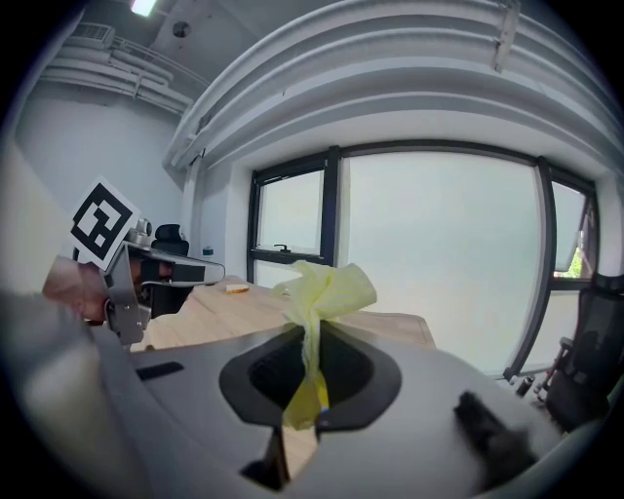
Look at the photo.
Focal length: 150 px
measured depth of the cloth at column 326, row 287 - 10.8 cm
Euclidean the cloth at column 326, row 287–the spot at pixel column 191, row 187 - 210.9 cm
the spot at pixel column 213, row 183 / the spot at pixel column 309, row 319 distance - 195.6 cm
distance the spot at pixel column 267, row 168 to the spot at pixel column 434, row 177 - 146.5 cm
